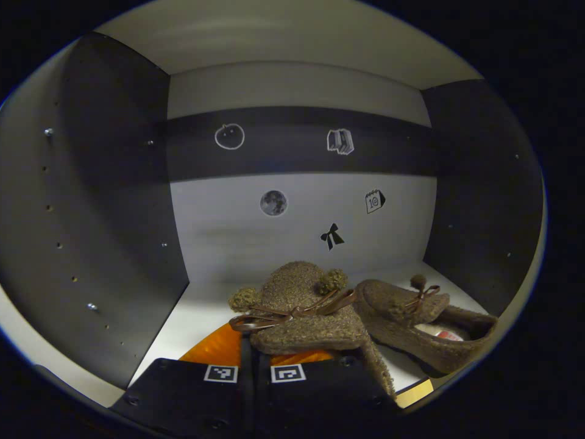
Prompt: what is distance of the spot at column 119, row 309 to the camera
Response: 11.1 centimeters

Prompt: From where this photo was taken, how far away is the spot at column 117, row 298?
Response: 11.3 centimeters

Prompt: What's the z-distance of the spot at column 114, row 146 from the camera?
Response: 11.9 centimeters

Prompt: Depth-wise, how much farther is the spot at column 314, row 109 than the spot at column 362, row 299?
Response: 4.7 centimeters

